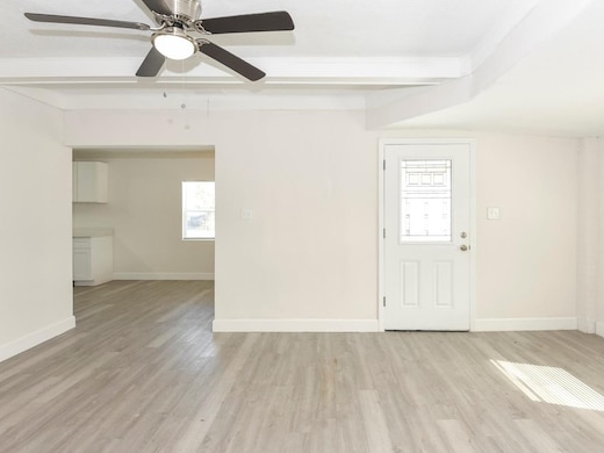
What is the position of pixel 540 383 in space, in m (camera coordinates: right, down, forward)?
(1.81, 1.19, 2.59)

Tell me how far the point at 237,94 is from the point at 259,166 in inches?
31.1

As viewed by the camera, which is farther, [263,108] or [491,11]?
[263,108]

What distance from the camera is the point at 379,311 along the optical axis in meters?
3.84

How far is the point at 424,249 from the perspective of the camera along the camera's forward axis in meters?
3.82

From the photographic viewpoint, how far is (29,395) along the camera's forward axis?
260 cm

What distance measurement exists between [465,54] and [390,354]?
263cm

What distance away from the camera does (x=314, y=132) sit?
386cm

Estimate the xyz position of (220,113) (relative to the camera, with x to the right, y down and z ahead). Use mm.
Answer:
(-900, -1259, 3925)

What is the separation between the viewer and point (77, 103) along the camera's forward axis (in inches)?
156

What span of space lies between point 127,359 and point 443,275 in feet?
10.6

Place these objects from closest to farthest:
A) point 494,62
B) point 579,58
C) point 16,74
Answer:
point 579,58 → point 494,62 → point 16,74

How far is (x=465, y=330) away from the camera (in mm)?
3782

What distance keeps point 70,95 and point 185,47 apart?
9.23ft

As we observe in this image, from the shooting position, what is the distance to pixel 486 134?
3767 millimetres

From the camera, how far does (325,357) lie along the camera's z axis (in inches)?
125

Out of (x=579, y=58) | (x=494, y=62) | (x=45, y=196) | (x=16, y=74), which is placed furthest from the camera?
(x=45, y=196)

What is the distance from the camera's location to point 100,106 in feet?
13.0

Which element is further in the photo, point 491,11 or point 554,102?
point 554,102

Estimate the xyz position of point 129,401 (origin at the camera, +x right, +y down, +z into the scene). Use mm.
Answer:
(-1180, 1202, 2480)

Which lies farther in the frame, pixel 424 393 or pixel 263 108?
pixel 263 108

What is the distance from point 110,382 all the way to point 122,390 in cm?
20

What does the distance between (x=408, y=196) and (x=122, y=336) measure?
3416mm
